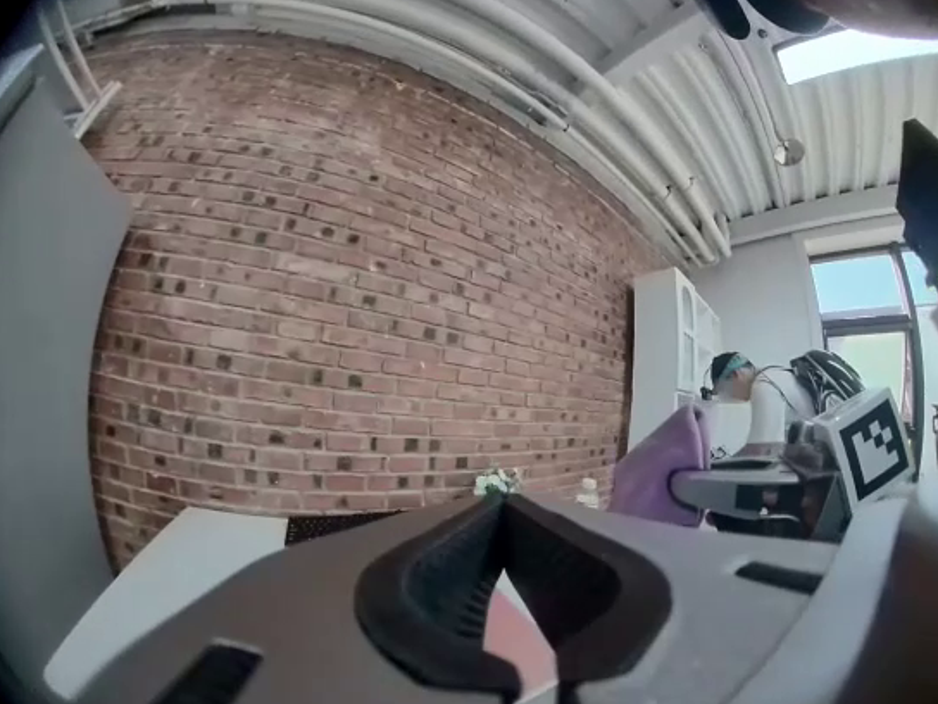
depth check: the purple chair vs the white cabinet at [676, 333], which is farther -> the white cabinet
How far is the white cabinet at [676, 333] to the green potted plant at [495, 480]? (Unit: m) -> 1.157 metres
